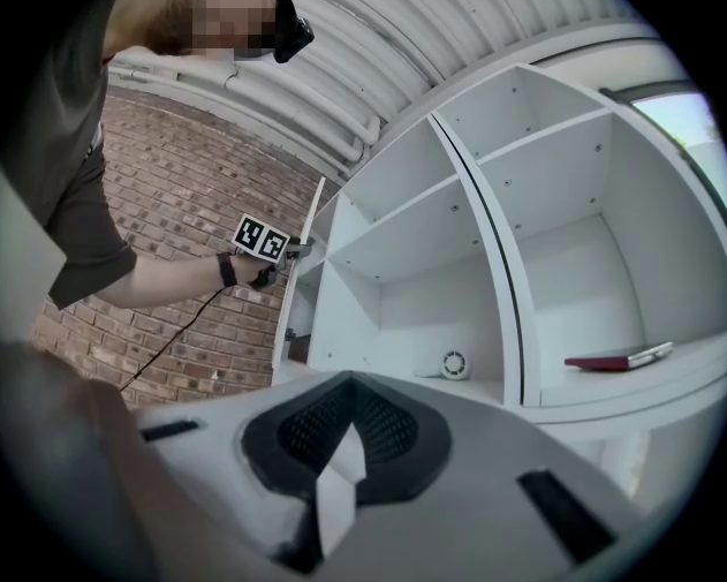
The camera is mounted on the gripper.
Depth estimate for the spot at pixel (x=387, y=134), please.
Estimated at 96.6 centimeters.
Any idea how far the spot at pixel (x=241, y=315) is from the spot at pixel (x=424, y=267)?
It comes to 73.3 centimeters.
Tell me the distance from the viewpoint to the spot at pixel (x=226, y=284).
Roughly 29.0 centimeters from the viewpoint.
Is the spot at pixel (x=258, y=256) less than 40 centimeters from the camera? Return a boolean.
true
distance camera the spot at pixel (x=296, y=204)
93.8 centimeters from the camera.
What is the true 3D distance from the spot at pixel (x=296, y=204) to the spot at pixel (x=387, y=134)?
It's about 81.9 centimeters.
